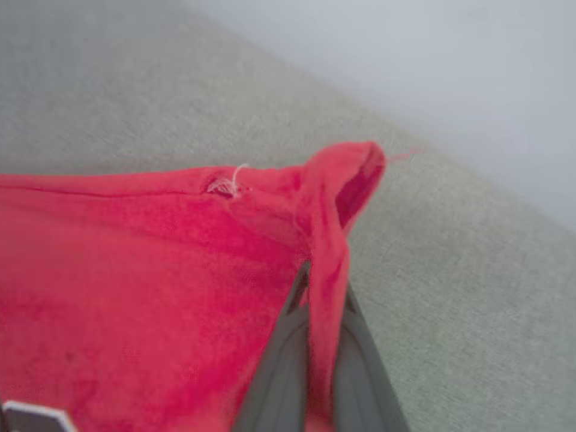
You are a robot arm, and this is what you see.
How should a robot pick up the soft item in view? Pinch a raised fold or edge gently.
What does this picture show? A dark two-fingered gripper is at the raised edge of a piece of red cloth with loose threads, against a plain greyish surface with a paler area beyond it.
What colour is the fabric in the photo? The fabric is a bright pinkish red.
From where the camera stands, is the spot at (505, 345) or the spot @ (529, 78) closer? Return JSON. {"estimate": "spot at (505, 345)"}
